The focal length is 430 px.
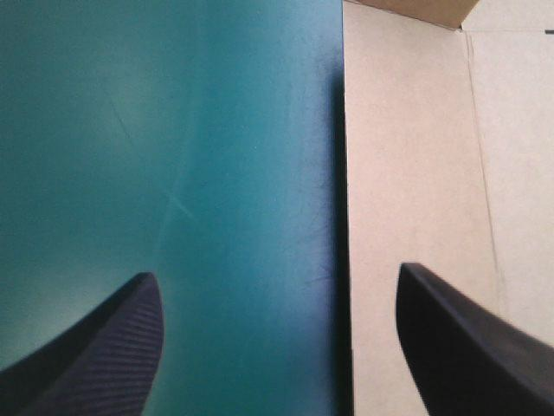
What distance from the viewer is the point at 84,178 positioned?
282mm

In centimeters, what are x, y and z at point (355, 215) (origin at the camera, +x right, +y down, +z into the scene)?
(4.9, 1.7, 25.9)

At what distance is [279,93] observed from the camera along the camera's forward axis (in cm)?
30.4

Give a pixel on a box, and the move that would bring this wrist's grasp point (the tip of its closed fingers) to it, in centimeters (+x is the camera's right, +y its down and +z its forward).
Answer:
(415, 156), offset (9.3, -5.2, 16.6)

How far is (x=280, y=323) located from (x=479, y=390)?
186 mm

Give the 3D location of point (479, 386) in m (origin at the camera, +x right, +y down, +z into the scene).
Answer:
(0.036, 0.035, 0.076)

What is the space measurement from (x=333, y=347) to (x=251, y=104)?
168mm

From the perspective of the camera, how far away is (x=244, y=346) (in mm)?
249

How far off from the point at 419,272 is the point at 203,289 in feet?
0.57

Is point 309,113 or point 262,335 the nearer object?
point 262,335

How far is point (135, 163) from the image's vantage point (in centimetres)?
28.6

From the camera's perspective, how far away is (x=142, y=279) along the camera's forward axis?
11.0 centimetres

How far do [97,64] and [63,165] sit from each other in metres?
0.08

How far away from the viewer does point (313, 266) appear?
10.40 inches

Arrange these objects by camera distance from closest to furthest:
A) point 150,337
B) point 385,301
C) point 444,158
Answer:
point 150,337 → point 385,301 → point 444,158

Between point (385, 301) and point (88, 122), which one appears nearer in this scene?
point (385, 301)

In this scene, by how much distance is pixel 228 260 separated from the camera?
0.27 m

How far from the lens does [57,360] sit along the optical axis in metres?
0.08
